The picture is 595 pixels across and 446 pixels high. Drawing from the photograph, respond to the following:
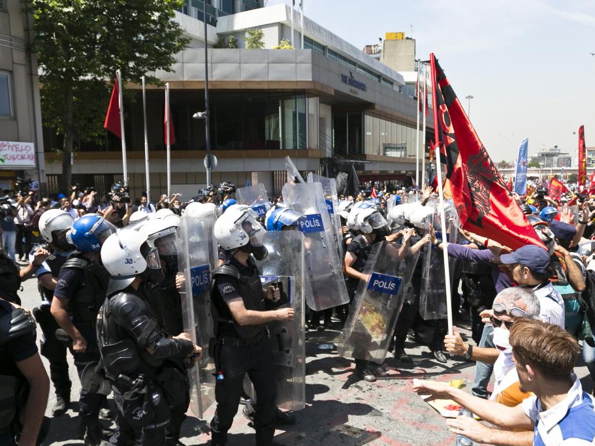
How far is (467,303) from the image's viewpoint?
7.67 m

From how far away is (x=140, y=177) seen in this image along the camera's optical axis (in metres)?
29.7

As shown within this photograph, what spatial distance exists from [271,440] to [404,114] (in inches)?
1700

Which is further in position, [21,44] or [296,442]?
[21,44]

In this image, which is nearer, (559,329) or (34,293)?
(559,329)

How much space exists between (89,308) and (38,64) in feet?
62.2

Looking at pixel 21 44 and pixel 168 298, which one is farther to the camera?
pixel 21 44

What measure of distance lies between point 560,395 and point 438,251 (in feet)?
12.6

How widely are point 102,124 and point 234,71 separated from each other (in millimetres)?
8971

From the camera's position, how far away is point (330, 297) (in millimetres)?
5564

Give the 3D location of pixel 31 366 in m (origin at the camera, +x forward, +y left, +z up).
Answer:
(2.17, 1.22, -0.66)

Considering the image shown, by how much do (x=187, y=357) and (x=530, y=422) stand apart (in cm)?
202

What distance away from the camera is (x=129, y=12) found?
19278mm

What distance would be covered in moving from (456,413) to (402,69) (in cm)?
7196

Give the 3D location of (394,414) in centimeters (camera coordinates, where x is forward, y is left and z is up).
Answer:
(428, -88, -175)

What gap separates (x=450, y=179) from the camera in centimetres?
419

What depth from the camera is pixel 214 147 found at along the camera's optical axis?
1158 inches

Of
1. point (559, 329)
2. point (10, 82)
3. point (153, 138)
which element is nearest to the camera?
point (559, 329)

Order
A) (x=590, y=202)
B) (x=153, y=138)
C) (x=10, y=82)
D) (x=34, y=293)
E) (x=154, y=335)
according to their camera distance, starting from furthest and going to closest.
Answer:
1. (x=153, y=138)
2. (x=10, y=82)
3. (x=590, y=202)
4. (x=34, y=293)
5. (x=154, y=335)

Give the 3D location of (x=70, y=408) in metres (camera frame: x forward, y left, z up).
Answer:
(4.45, 2.14, -1.75)

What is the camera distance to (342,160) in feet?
107

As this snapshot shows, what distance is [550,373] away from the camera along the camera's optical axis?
194 cm

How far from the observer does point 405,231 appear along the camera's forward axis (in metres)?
5.30
